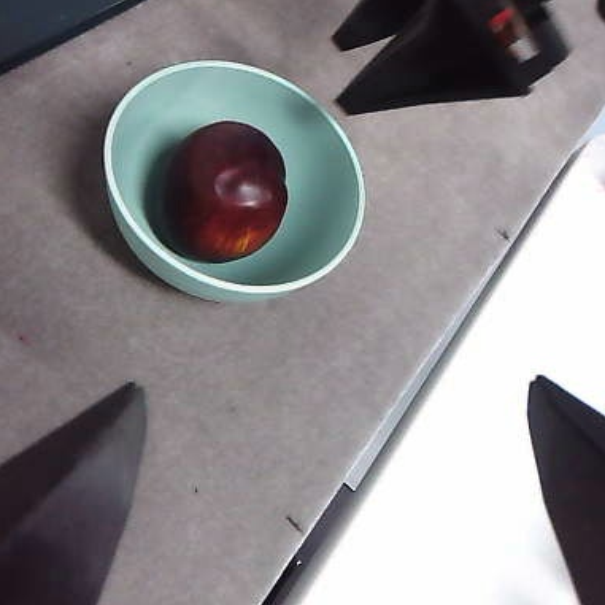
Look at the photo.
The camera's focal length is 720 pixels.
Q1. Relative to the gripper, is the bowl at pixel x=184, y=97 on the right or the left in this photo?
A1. Left.

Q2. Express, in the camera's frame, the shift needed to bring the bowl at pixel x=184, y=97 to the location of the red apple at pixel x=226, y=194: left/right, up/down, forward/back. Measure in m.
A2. Right: 0.026 metres, down: 0.050 metres, back: 0.040 metres.

